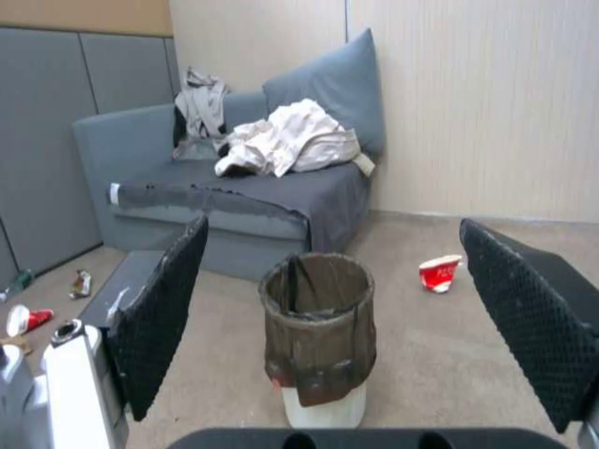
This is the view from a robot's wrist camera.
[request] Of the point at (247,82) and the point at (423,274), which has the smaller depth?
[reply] point at (423,274)
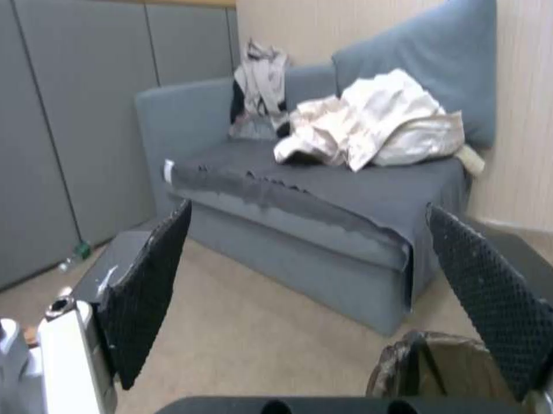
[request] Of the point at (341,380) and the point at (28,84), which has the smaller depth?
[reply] point at (341,380)
